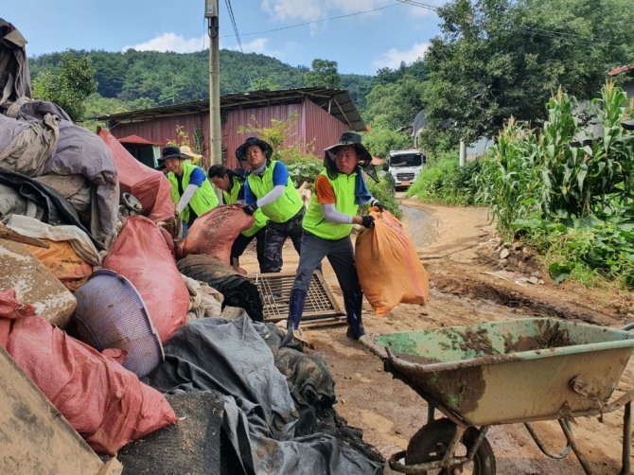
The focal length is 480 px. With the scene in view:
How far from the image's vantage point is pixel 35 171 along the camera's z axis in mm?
2660

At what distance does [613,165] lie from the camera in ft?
20.1

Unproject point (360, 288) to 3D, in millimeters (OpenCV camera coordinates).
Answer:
(355, 418, 3967)

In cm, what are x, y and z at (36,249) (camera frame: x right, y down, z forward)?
(-129, 5, 222)

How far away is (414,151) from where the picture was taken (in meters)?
22.5

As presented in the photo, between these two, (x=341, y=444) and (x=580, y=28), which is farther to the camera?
(x=580, y=28)

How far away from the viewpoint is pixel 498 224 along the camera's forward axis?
807cm

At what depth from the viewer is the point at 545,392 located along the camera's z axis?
1.97 meters

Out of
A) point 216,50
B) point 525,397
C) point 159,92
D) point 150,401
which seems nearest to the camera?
point 150,401

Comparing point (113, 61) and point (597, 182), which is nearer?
point (597, 182)

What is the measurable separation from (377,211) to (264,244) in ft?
5.41

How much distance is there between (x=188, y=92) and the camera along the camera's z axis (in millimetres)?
50094

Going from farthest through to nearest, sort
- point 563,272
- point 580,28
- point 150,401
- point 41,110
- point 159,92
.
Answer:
1. point 159,92
2. point 580,28
3. point 563,272
4. point 41,110
5. point 150,401

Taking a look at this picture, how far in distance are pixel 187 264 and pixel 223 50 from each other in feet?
191

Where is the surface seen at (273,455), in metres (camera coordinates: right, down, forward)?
(-0.16, 0.80, 1.77)

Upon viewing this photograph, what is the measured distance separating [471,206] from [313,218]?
12.3 meters

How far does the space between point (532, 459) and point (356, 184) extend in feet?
7.21

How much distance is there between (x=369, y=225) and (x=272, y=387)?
1676 millimetres

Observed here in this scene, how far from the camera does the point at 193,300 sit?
2623 millimetres

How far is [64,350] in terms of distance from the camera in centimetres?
154

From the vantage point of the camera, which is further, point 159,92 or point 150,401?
point 159,92

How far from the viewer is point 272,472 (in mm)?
1710

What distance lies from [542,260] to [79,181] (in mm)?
5606
